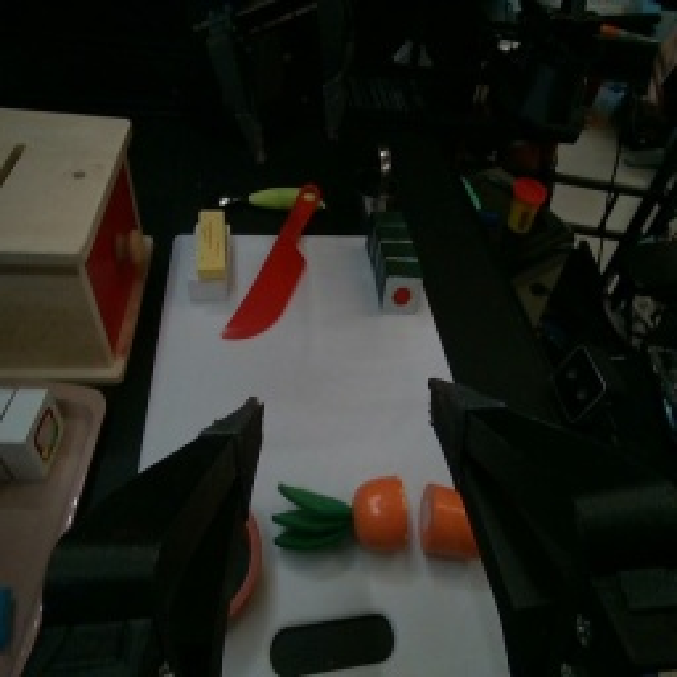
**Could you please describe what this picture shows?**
Two dark gripper fingers reach over a white board holding a toy carrot in two pieces, a red toy knife and some small blocks, with a wooden box to the left.

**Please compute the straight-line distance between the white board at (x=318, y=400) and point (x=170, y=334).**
They're about 147 millimetres apart.

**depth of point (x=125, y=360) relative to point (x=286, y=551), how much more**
About 61 millimetres further away.

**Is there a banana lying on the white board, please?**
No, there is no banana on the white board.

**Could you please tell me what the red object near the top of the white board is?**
A red toy knife

